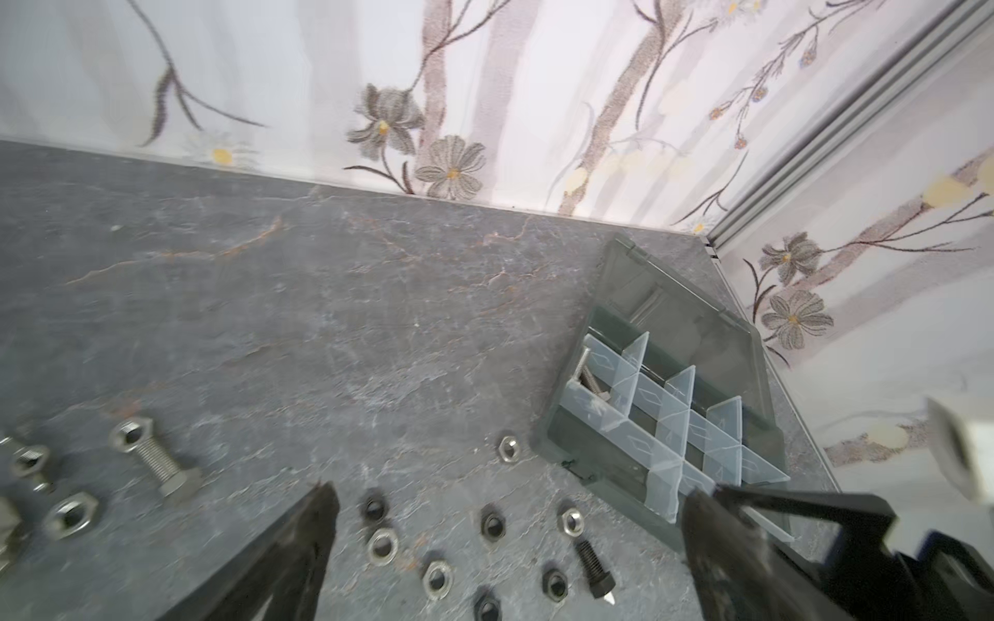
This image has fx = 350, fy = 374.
Which way, left or right in the image, would the black screw at x=598, y=578 be shoved if the shiny silver hex-head bolt at x=132, y=436 were pushed straight into it?
right
To move the shiny silver hex-head bolt at x=132, y=436 away from the middle of the image, do I slide it left or right?
left
